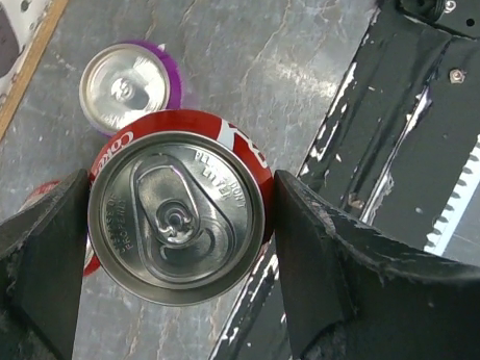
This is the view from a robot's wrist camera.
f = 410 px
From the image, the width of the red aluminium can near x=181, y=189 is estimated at 6 cm.
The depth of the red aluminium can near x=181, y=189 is 13 cm.
